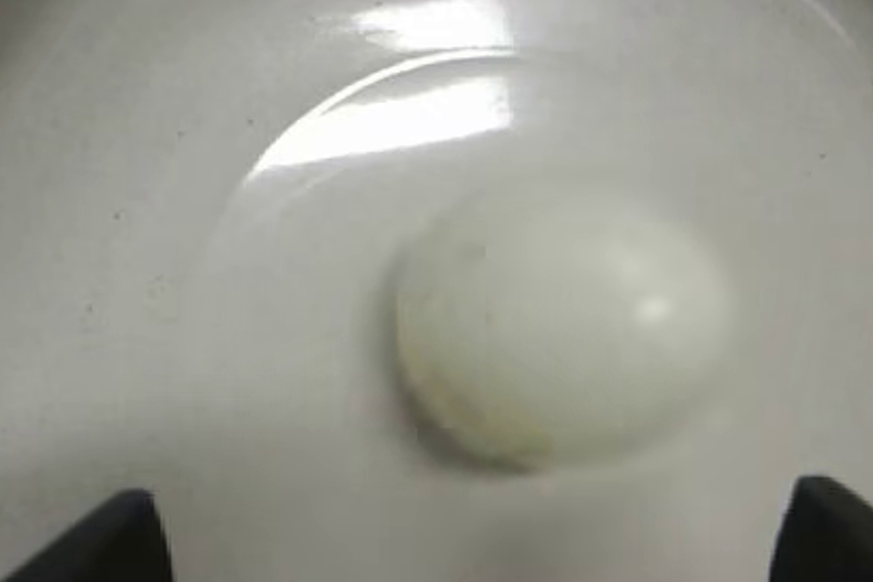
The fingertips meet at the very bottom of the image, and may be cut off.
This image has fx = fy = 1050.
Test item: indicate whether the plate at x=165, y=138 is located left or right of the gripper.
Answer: Left
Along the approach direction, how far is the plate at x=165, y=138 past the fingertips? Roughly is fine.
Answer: 8 centimetres
